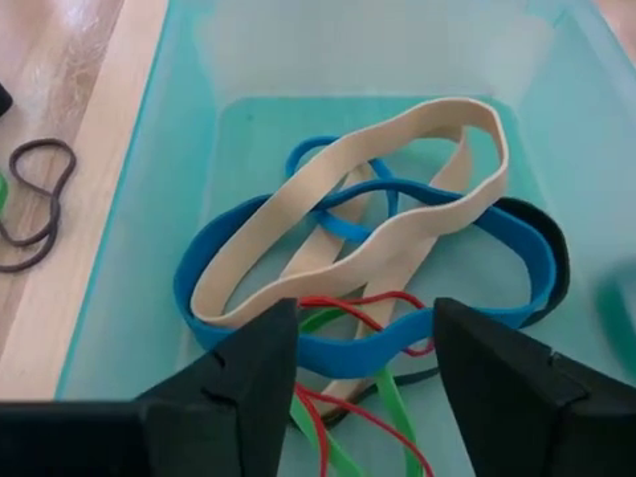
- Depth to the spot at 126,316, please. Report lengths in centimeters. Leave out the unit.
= 14.7
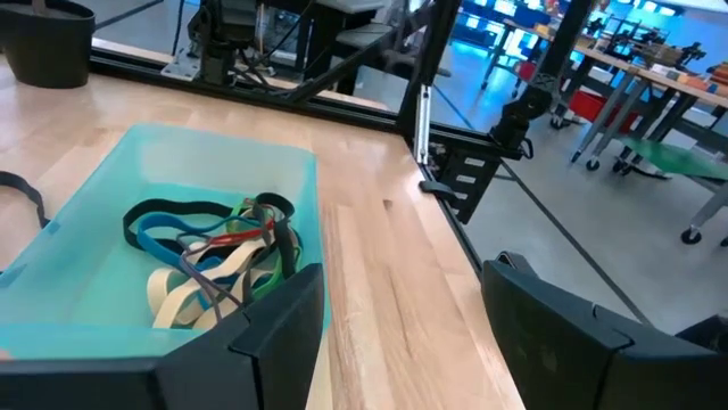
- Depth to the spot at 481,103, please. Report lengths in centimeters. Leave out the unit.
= 414.2
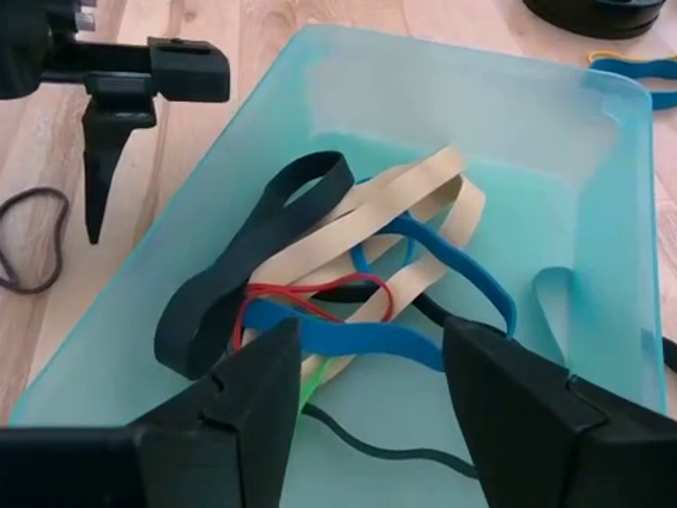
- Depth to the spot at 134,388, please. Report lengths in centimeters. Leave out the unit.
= 19.9
